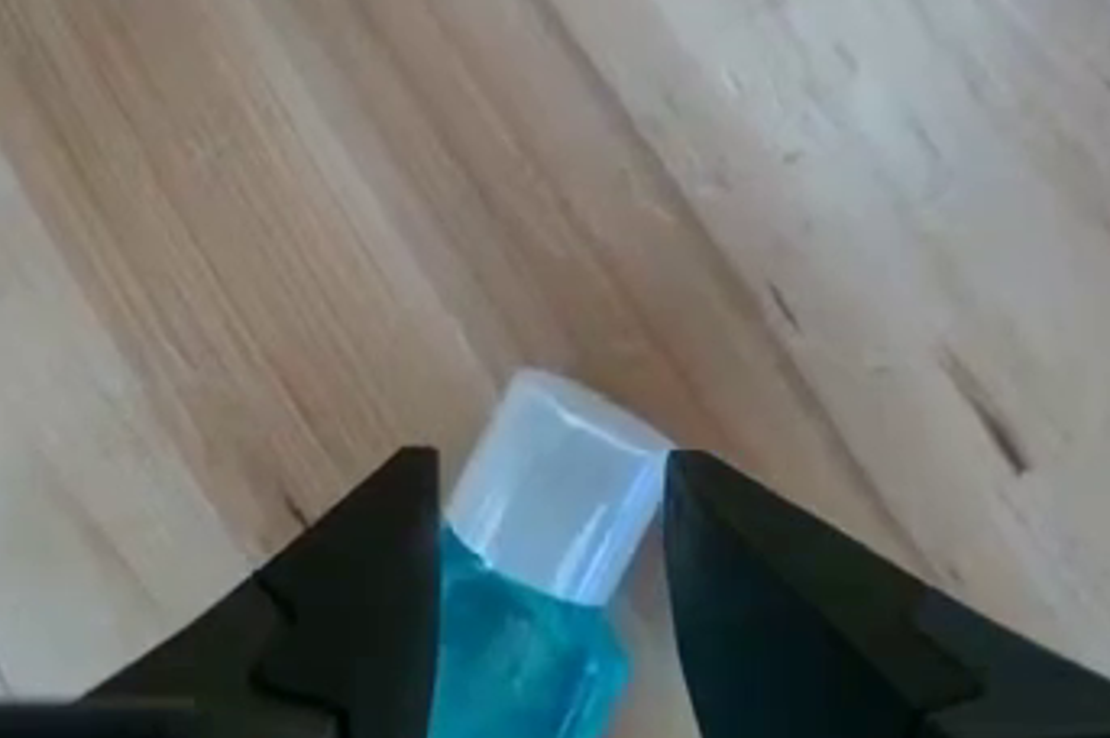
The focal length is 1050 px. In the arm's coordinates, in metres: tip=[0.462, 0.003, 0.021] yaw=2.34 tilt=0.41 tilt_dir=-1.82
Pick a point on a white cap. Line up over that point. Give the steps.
White cap: pixel (558, 496)
Where the gripper would land: (571, 465)
Error right in the image ≈ -0.001 m
Error up in the image ≈ -0.004 m
Image right, in the arm's axes = (cos(yaw), sin(yaw)) = (cos(2.34), sin(2.34)) = (-0.696, 0.718)
Image up, in the arm's axes = (-sin(yaw), cos(yaw)) = (-0.718, -0.696)
Move = error right · image right + error up · image up = -0.001 · (-0.696, 0.718) + (-0.004) · (-0.718, -0.696) = (0.004, 0.002) m
New position = tip + move = (0.462, 0.003) + (0.004, 0.002) = (0.466, 0.005) m
Length of the move = √(0.004² + 0.002²) = 0.004 m
Lined up to begin with (within 0.02 m)? 0.004 < 0.02, so yes
